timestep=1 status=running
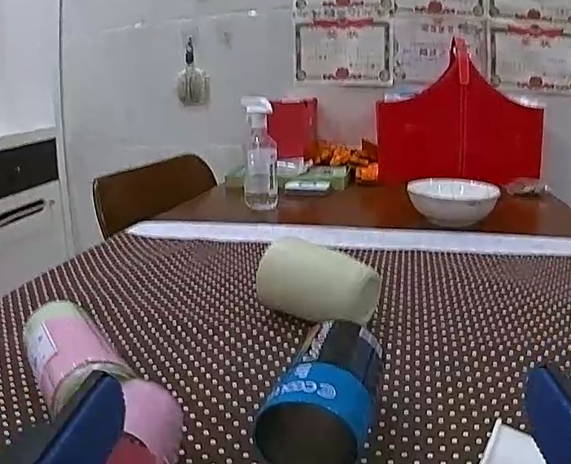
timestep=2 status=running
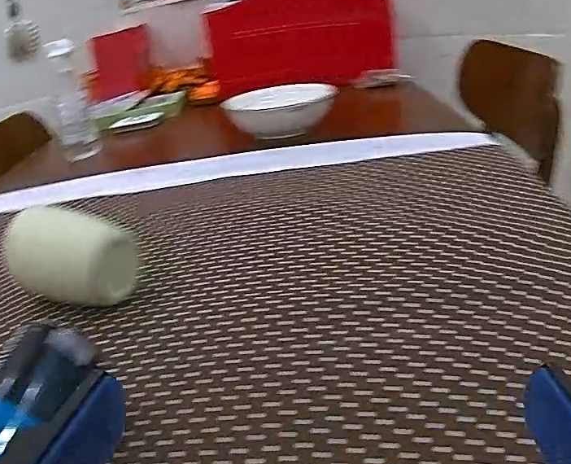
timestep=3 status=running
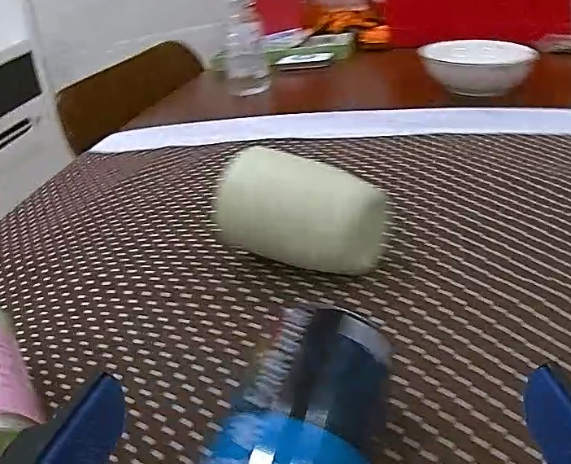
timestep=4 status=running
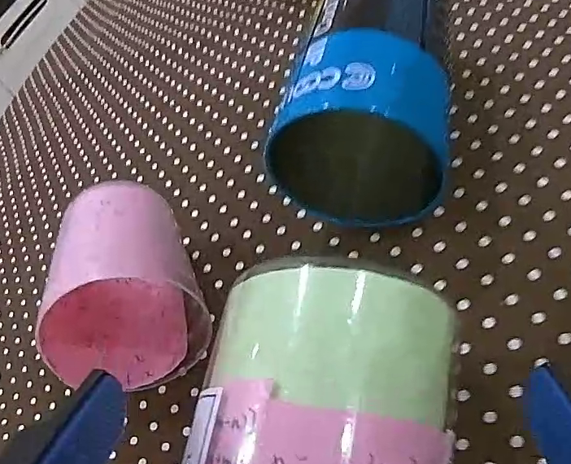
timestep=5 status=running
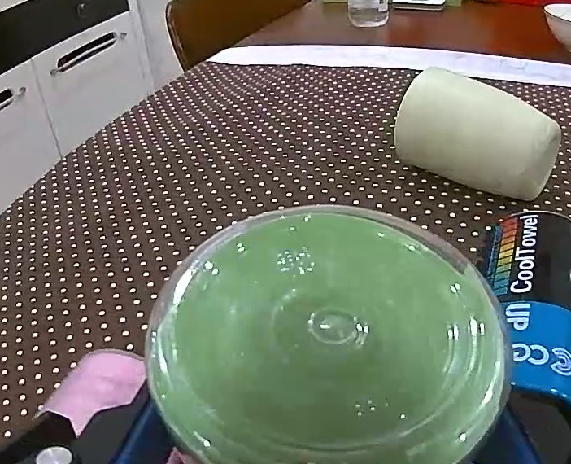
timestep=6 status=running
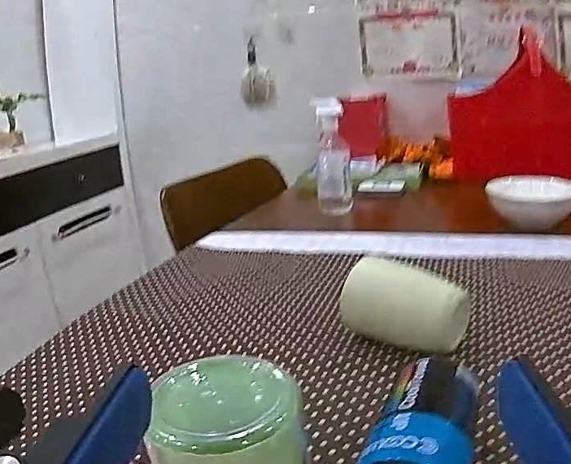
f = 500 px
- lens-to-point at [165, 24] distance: 151.6cm
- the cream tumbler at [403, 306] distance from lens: 43.4cm
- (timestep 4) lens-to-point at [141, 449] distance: 18.7cm
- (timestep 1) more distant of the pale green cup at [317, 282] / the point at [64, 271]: the point at [64, 271]
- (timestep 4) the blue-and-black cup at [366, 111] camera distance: 15.1cm
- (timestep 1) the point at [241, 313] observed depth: 53.0cm
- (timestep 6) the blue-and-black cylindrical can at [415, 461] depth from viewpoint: 23.6cm
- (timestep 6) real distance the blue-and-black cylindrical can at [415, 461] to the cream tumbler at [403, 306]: 20.9cm
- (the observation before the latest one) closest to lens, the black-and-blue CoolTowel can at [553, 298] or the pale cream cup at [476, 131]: the black-and-blue CoolTowel can
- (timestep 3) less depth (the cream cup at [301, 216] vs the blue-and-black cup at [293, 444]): the blue-and-black cup
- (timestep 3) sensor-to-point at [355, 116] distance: 63.2cm
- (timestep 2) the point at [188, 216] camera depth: 53.1cm
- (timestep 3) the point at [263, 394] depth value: 19.1cm
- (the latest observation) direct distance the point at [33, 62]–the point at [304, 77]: 104.5cm
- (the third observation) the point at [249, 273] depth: 37.4cm
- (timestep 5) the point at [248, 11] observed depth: 90.3cm
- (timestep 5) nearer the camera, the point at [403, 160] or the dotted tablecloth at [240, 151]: the point at [403, 160]
